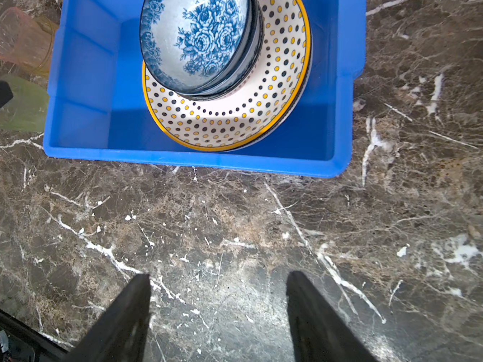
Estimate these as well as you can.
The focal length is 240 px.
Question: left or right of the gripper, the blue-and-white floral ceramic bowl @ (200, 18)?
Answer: left

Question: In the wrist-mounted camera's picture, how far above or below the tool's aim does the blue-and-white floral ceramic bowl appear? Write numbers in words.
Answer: up by nine centimetres

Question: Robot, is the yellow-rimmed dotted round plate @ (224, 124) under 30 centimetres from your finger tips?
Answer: yes

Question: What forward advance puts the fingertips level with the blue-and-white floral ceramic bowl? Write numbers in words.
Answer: twenty-three centimetres

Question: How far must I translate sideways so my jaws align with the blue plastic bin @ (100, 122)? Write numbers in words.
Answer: left by nineteen centimetres

